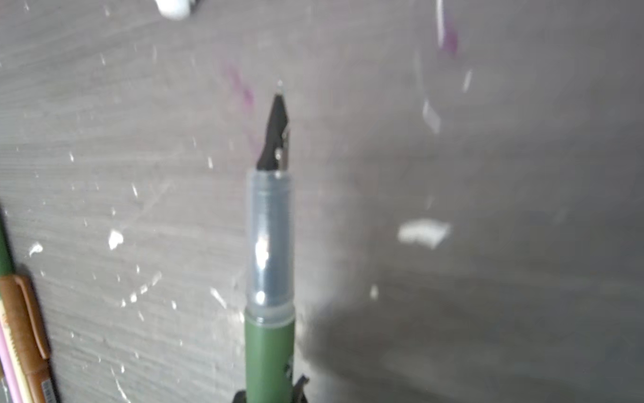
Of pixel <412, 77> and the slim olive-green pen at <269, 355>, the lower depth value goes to the slim olive-green pen at <269, 355>.
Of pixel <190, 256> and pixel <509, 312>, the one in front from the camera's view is pixel <509, 312>.
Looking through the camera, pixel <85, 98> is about 14.3 cm away.
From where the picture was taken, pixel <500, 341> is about 9.2 cm away.
